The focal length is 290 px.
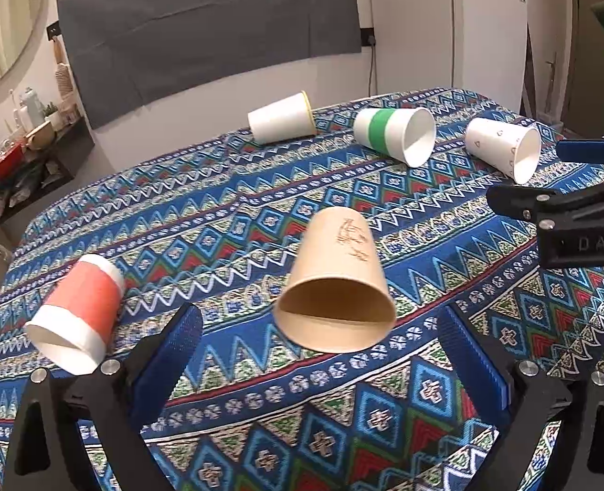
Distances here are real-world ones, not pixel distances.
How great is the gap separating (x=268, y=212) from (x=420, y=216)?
0.156 meters

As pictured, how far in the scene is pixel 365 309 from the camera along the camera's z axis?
7.94 inches

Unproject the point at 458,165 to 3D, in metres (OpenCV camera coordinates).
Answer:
(0.202, -0.101, 0.331)

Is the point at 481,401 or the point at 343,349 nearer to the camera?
the point at 481,401

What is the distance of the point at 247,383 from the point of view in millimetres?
179

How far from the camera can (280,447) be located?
14.4 centimetres

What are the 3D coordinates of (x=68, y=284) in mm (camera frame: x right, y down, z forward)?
(-187, 35, 179)

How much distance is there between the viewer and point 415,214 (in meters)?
0.272

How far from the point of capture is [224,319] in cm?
21.8

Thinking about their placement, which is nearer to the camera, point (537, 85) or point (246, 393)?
point (246, 393)

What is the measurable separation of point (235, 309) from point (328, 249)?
3.90 inches

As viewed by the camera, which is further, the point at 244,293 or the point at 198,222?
the point at 198,222

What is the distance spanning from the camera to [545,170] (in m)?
0.300

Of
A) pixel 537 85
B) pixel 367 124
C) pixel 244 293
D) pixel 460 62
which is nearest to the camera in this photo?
pixel 244 293

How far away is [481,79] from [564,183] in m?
0.744

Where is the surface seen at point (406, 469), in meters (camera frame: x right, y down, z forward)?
(0.055, 0.128, 0.122)

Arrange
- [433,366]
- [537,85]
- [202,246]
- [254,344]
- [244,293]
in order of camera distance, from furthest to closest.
1. [537,85]
2. [202,246]
3. [244,293]
4. [254,344]
5. [433,366]

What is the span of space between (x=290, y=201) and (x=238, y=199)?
2.40 inches

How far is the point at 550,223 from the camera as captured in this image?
8.4 cm

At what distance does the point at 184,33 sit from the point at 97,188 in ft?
2.439

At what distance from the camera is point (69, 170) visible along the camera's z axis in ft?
2.252

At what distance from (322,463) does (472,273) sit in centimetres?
18.2

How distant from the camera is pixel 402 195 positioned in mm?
301
